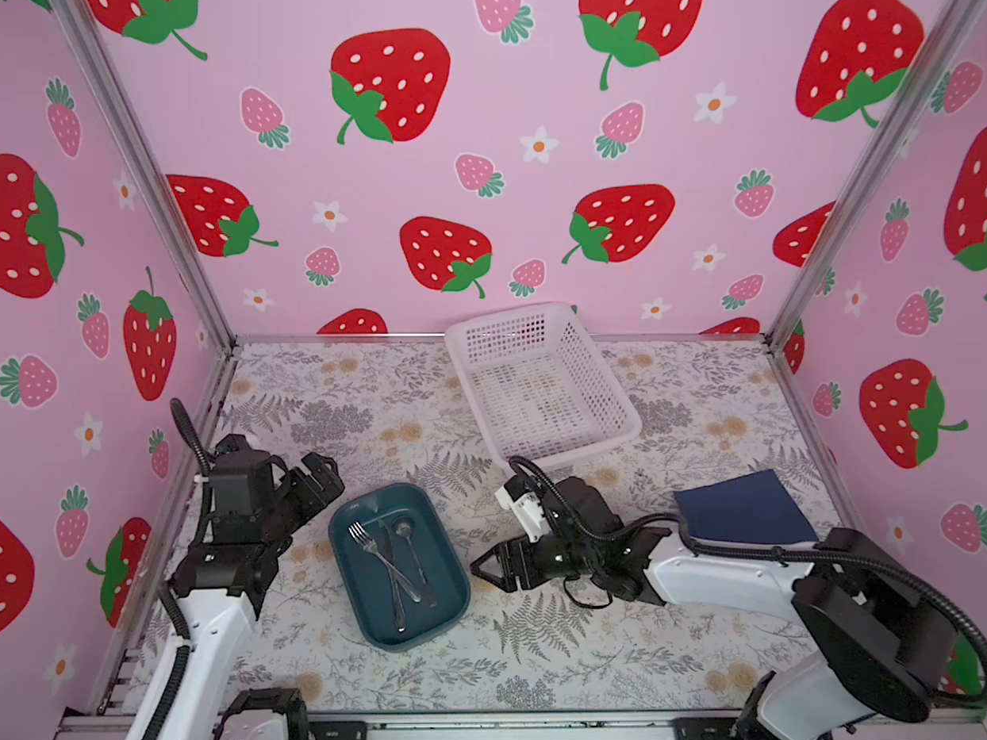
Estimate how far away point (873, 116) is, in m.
0.923
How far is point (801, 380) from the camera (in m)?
1.213
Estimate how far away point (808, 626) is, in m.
0.473
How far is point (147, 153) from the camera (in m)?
0.940
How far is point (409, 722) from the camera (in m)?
0.791
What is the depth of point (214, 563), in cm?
56.2
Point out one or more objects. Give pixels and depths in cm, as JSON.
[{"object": "white perforated plastic basket", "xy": [541, 394], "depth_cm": 113.8}]
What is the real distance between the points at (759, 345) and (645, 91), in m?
0.623
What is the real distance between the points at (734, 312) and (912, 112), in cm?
44.9
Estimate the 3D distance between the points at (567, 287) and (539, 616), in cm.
64.9
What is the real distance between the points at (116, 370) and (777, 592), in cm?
97.3
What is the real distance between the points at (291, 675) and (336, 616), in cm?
9.7
